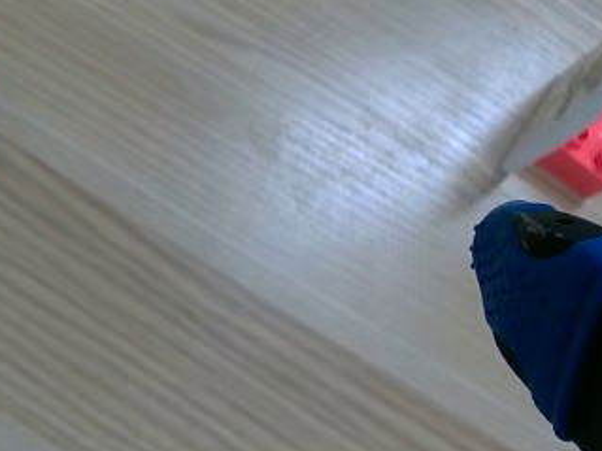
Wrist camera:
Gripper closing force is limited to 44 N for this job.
1. Which lies at a shorter distance from the camera: the point at [38, 416] or the red block at [593, 153]? Answer in a sentence.
The point at [38, 416] is nearer the lens.
2. Camera distance of the point at [274, 2]? Answer in a sentence.
That's 306 mm.
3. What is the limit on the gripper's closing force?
44 N
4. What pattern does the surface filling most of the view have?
Streaky wood grain
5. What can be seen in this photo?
A wood-grain surface, a blue and black gripper finger, a red block, and part of a pale grey object
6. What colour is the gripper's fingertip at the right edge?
The gripper's fingertip is blue with some black parts.
7. Along the viewing direction, how far away is the point at [478, 367]? Tell me briefly.
290 mm.
